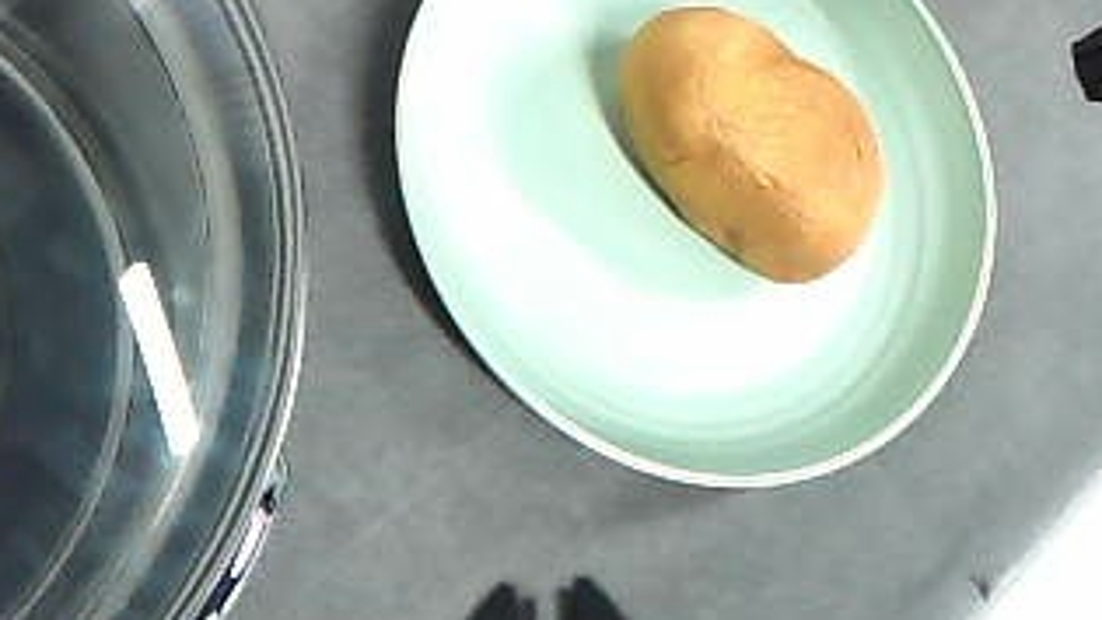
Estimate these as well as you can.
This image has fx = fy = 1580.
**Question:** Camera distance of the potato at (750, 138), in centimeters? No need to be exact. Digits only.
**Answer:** 48

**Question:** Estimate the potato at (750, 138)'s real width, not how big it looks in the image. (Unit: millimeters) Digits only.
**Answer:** 61

